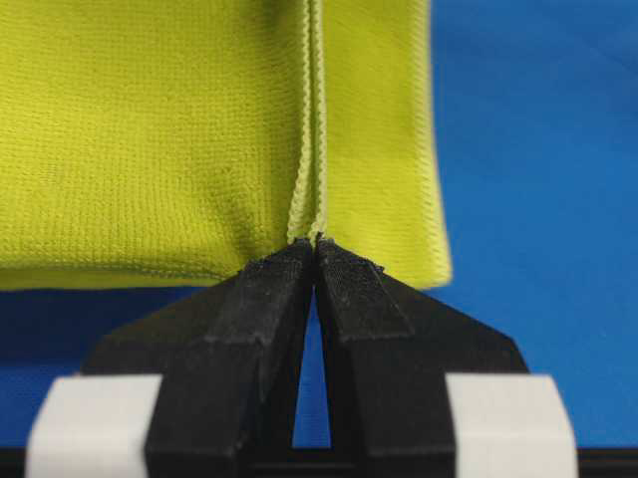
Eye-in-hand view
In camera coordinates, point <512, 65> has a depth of 24.3 cm.
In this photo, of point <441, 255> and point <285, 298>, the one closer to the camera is point <285, 298>.
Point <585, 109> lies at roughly 24.3 cm from the camera.
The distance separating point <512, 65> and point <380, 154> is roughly 7.1 cm.
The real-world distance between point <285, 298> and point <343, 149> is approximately 10.9 cm.
